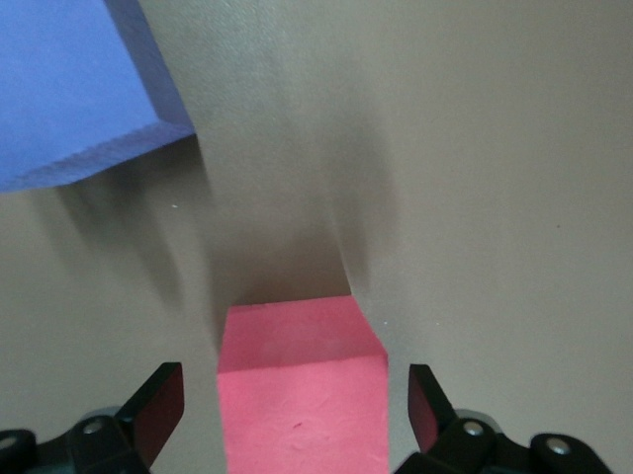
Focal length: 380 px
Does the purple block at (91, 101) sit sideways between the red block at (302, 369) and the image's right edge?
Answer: no
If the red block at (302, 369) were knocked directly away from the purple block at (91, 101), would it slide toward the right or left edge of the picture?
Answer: right
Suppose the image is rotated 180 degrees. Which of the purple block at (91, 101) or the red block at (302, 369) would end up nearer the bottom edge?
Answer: the purple block
